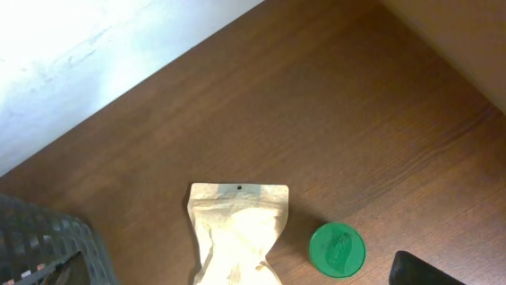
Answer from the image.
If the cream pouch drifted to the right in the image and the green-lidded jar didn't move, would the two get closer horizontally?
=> Yes
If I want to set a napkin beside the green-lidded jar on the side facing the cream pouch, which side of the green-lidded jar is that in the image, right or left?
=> Left
